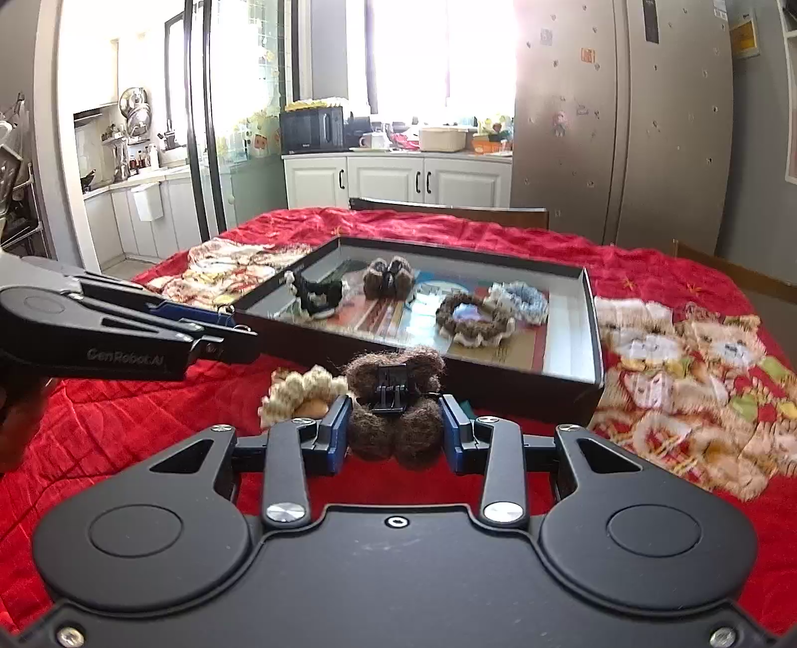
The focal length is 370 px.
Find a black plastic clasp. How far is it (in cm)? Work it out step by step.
Position in the image: (391, 397)
Edge pixels: (376, 387), (409, 391)
Apparent size = sqrt((409 - 376)^2 + (391 - 387)^2) = 33 px
Real size ≈ 1.3 cm
Distance = focal length * real size / apparent size = 370 * 1.3 / 33 = 14.6 cm
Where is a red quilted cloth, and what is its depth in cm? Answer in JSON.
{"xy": [98, 428], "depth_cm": 22.6}
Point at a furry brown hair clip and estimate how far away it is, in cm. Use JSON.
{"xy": [411, 437], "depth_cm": 12.5}
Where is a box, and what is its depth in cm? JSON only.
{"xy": [552, 388], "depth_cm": 22.9}
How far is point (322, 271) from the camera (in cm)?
45.7
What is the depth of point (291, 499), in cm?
6.0
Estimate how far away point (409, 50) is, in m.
1.94
